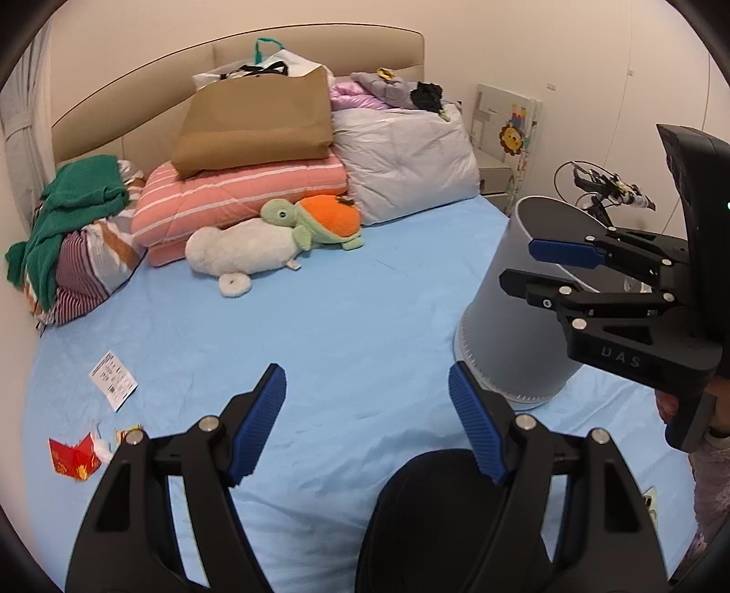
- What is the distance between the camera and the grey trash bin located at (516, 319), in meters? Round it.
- From where the picture was taken, the grey trash bin located at (516, 319) is about 0.32 meters away.
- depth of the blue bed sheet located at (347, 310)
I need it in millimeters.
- In this image, the depth of the blue bed sheet located at (347, 310) is roughly 554 millimeters.
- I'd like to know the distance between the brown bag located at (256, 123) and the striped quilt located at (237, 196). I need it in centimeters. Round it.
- From the brown bag located at (256, 123) to the striped quilt located at (237, 196) it is 19 centimeters.
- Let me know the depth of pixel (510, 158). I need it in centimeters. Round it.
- Looking through the camera, pixel (510, 158) is about 123 centimeters away.
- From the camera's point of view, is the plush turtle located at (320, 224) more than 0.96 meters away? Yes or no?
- no
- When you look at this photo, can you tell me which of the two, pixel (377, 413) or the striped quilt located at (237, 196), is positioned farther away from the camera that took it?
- Of the pair pixel (377, 413) and the striped quilt located at (237, 196), the one farther out is the striped quilt located at (237, 196).
